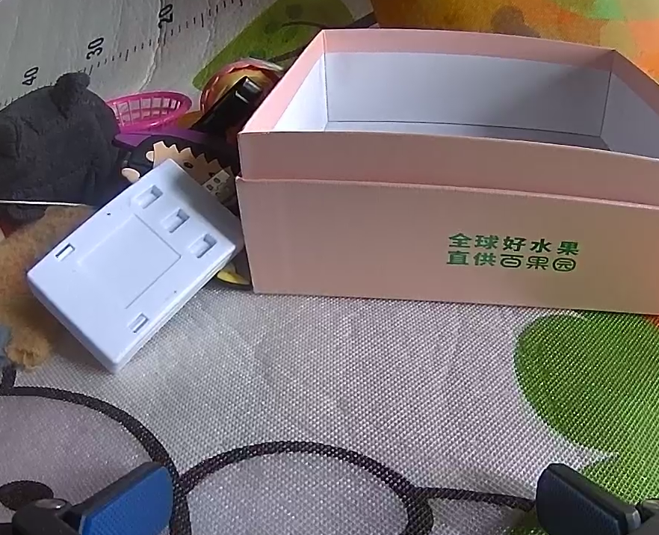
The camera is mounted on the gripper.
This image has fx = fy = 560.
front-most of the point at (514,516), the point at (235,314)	the point at (514,516)
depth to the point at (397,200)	19 cm
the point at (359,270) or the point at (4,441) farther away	the point at (359,270)
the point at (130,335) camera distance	18 cm
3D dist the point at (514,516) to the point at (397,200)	11 cm
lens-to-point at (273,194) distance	19 cm
